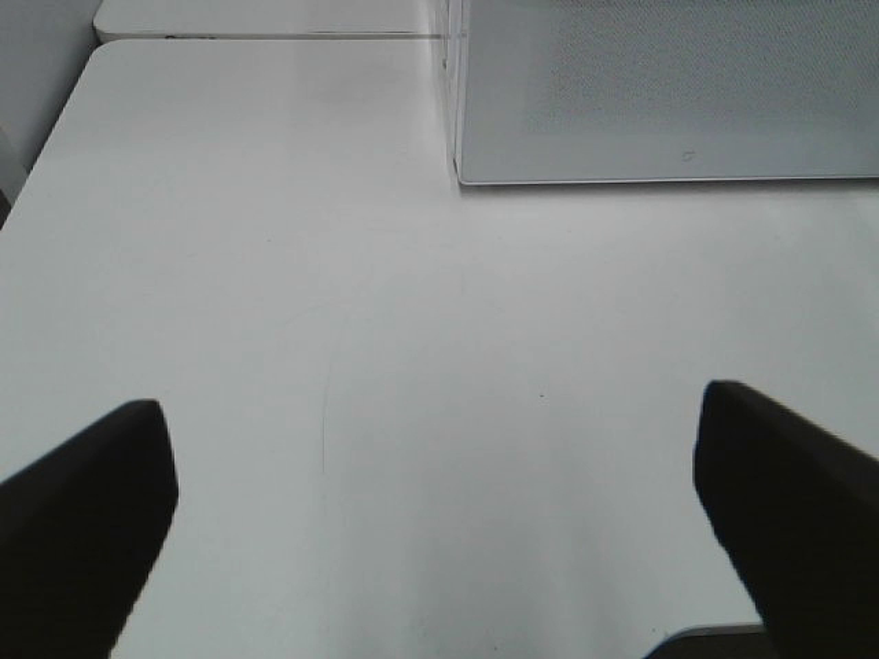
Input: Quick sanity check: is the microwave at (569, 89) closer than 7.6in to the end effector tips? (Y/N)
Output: N
